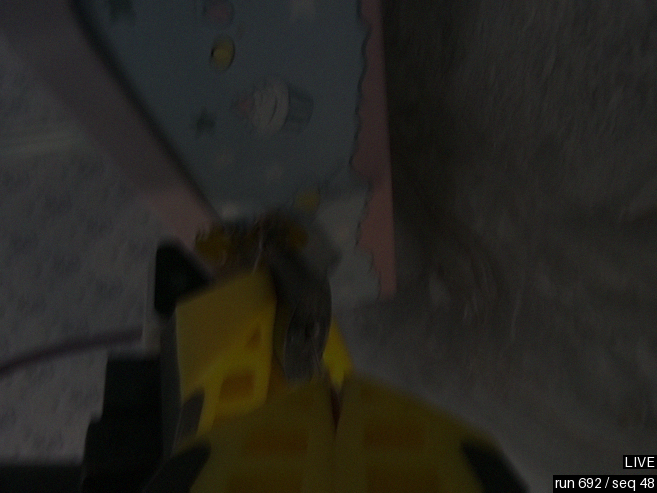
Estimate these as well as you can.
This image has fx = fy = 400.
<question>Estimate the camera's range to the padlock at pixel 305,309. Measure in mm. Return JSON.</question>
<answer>{"answer_mm": 113}</answer>
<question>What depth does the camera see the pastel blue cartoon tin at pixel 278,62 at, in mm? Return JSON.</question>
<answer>{"answer_mm": 100}</answer>
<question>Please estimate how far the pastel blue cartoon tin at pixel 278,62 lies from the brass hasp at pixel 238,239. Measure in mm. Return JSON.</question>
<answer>{"answer_mm": 59}</answer>
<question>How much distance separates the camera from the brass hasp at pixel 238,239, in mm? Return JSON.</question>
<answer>{"answer_mm": 135}</answer>
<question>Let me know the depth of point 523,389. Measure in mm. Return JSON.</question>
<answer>{"answer_mm": 137}</answer>
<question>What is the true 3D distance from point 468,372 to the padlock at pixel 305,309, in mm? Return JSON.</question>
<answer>{"answer_mm": 99}</answer>
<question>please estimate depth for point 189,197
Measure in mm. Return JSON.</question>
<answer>{"answer_mm": 121}</answer>
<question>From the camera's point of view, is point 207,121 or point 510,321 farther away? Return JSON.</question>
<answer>{"answer": "point 510,321"}</answer>
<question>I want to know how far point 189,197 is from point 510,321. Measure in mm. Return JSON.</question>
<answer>{"answer_mm": 112}</answer>
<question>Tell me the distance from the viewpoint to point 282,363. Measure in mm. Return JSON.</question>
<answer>{"answer_mm": 119}</answer>
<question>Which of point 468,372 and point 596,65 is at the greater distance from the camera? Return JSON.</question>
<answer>{"answer": "point 468,372"}</answer>
